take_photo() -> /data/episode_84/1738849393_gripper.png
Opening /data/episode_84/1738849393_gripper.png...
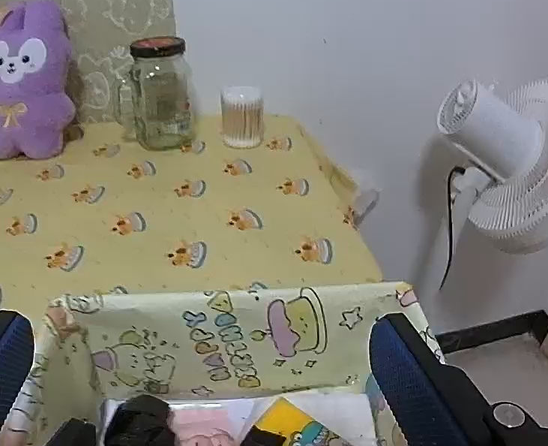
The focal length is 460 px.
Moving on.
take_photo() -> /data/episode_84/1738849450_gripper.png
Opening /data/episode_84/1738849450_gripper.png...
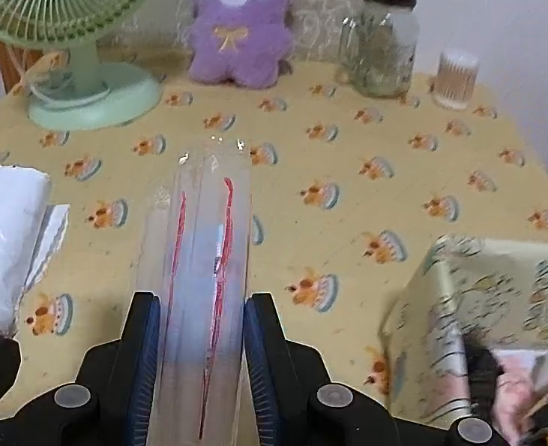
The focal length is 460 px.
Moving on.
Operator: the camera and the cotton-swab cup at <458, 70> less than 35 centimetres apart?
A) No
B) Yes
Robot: A
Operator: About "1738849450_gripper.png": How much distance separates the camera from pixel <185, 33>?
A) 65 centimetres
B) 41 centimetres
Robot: A
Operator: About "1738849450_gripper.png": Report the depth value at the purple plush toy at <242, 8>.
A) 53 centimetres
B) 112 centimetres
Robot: A
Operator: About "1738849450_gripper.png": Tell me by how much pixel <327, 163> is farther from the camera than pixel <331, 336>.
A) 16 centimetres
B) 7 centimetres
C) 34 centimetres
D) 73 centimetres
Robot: A
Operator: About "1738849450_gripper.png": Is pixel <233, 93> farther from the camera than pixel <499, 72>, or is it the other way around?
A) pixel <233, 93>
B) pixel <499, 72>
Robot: B
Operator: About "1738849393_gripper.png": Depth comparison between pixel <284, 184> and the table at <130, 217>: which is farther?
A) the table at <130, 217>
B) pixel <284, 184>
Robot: B
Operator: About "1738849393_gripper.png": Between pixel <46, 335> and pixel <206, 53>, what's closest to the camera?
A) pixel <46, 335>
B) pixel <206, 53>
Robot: A
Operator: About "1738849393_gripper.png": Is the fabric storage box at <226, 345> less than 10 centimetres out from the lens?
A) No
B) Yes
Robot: A
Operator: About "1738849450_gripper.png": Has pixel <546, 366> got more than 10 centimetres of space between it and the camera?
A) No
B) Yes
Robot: B
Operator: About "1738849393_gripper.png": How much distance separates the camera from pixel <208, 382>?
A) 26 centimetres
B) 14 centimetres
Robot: A
